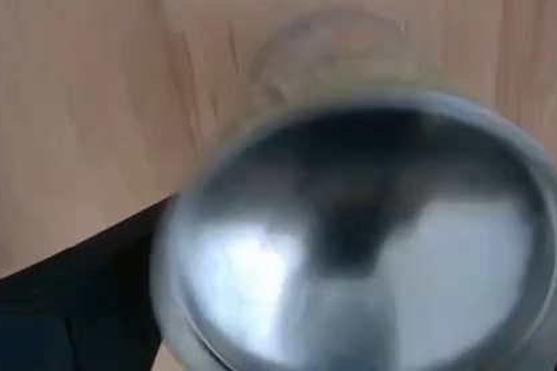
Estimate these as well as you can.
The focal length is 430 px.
Q1. How far is the metal-topped can near (368, 224) from where the fingertips are in millimetres? Roughly is fine.
A1. Around 42 millimeters

